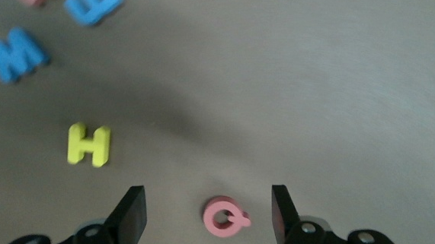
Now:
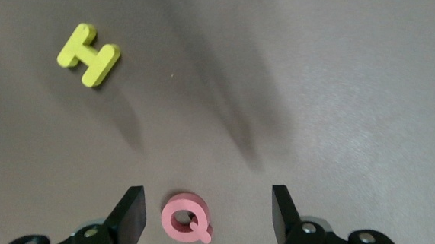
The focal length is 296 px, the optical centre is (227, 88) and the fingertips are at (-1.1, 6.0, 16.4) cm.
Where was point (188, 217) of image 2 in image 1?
[225, 215]
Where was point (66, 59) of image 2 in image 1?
[75, 156]
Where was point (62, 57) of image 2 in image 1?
[70, 157]
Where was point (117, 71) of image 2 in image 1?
[114, 142]
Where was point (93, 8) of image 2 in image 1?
[72, 111]
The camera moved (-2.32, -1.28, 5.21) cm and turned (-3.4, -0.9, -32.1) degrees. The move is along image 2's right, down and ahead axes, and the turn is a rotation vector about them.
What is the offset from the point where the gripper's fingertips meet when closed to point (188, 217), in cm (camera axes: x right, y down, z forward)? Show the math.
In image 1: (225, 215)
Lens distortion: small
Corrected for the turn = (225, 215) rotated by (3.4, 0.9, 32.1) degrees = (169, 177)
Disparity in y = 177 − 217 = -40 px
Pixels from centre = 177 − 88 = 89 px
Depth = (focal length × move down − pixels from centre × move ahead) / disparity = (296 × (-1.28) − 89 × 5.21) / (-40) = (-378.88 − 463.69) / (-40) = -842.57 / (-40) = 21.1 cm
Right of the camera = (x − centre x) × depth / focal length = (188 − 227) × 21.1 / 296 = -2.8 cm
Down from the camera = (y − centre y) × depth / focal length = (217 − 88) × 21.1 / 296 = 9.2 cm
From the fingertips = (right, down, depth) − fingertips = (-2.8, 9.2, 21.1) − (-1.1, 6.0, 16.4) = (-1.7, 3.2, 4.7) cm
If I closed now, would that point be between the fingertips? no
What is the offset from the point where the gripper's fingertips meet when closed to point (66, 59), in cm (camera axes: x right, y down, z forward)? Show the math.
In image 1: (75, 156)
Lens distortion: small
Corrected for the turn = (75, 156) rotated by (3.4, 0.9, 32.1) degrees = (73, 50)
Disparity in y = 50 − 59 = -9 px, too small to triangulate
Estimated depth ≈ 18.7 cm
Right of the camera = (x − centre x) × depth / focal length = (66 − 227) × 18.7 / 296 = -10.2 cm
Down from the camera = (y − centre y) × depth / focal length = (59 − 88) × 18.7 / 296 = -1.8 cm
From the fingertips = (right, down, depth) − fingertips = (-10.2, -1.8, 18.7) − (-1.1, 6.0, 16.4) = (-9.1, -7.8, 2.3) cm
If I closed now, would that point be between the fingertips? no
